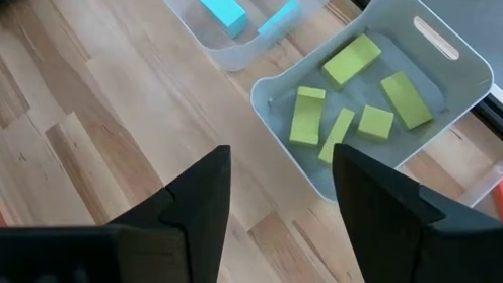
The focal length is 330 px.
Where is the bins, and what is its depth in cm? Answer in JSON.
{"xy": [401, 39], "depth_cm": 37.4}
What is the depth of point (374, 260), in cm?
7.7
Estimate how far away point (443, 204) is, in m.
0.065
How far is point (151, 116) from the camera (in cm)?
40.1
